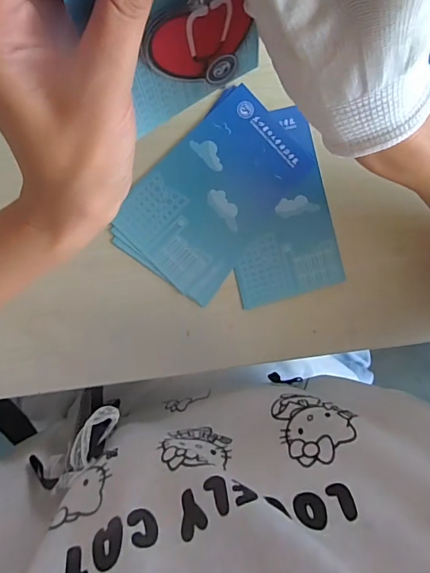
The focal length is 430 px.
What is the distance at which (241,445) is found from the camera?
0.977 feet

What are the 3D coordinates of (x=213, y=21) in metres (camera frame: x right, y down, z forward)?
(-0.001, -0.108, 0.155)

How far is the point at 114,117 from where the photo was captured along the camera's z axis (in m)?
0.142

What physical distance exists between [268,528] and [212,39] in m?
0.224

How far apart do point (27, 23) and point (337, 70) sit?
4.17 inches

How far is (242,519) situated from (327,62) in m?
0.213

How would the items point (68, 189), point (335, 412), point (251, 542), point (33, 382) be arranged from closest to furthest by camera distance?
point (68, 189)
point (251, 542)
point (335, 412)
point (33, 382)

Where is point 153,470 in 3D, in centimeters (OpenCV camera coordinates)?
(-3.6, 9.9, 27.5)

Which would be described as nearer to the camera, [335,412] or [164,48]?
[164,48]

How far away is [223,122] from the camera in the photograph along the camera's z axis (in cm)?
28.5

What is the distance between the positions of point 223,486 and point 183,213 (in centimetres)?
16.1

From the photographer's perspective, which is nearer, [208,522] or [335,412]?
[208,522]

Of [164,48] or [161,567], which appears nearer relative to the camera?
[164,48]

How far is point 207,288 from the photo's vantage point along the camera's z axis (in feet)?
1.022

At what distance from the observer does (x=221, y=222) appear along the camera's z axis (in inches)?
11.88

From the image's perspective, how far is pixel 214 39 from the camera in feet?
0.542

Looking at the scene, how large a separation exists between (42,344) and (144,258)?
0.090m

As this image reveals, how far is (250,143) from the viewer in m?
0.290

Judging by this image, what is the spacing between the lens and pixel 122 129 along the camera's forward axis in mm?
148

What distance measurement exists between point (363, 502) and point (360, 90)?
20.4cm

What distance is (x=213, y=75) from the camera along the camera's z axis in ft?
0.609

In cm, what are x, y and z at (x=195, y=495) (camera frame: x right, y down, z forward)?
(-1.1, 10.5, 25.7)

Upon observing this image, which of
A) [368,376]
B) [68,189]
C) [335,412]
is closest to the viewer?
[68,189]
